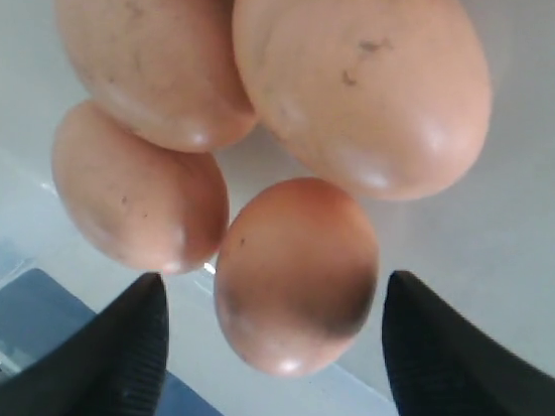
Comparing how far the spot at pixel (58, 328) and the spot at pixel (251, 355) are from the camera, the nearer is the spot at pixel (251, 355).
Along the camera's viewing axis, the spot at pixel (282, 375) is 12.4 cm out.
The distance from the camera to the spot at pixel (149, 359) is 11.3 cm.
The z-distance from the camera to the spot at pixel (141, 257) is 13.4 cm.
